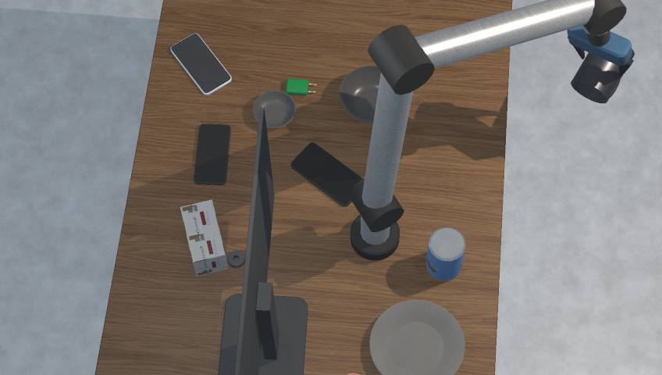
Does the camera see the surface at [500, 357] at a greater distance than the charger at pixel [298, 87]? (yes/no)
Yes.
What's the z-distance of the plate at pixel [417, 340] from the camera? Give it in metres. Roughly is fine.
2.7 metres.
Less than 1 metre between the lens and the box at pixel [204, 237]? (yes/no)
No.
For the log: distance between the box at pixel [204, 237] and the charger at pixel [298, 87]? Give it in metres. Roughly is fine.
0.4 metres.
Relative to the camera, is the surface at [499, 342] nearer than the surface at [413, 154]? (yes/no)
No.
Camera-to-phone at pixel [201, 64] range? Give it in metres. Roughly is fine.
3.0 metres.
